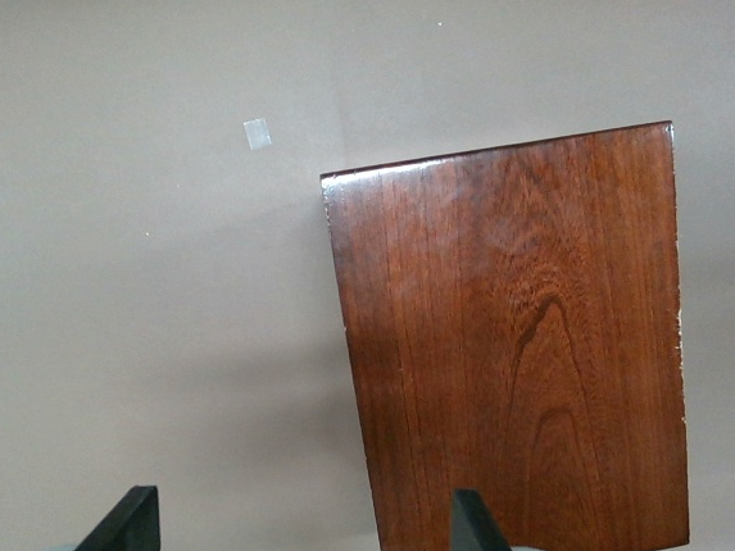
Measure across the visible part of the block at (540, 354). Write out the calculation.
Physical span ~ 25.3 cm
Edge pixels: (354, 385), (679, 332)
Span in the image = sqrt((679 - 354)**2 + (385 - 332)**2) = 329 px
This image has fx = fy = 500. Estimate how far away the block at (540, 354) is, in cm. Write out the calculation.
Depth = focal length * physical span / span in the image = 500 * 25.3 / 329 = 38.4 cm
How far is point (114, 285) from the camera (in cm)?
56.1
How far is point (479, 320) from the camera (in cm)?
37.0
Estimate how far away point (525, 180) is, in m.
0.35
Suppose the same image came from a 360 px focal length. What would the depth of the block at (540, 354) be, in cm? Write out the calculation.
Depth = focal length * physical span / span in the image = 360 * 25.3 / 329 = 27.7 cm
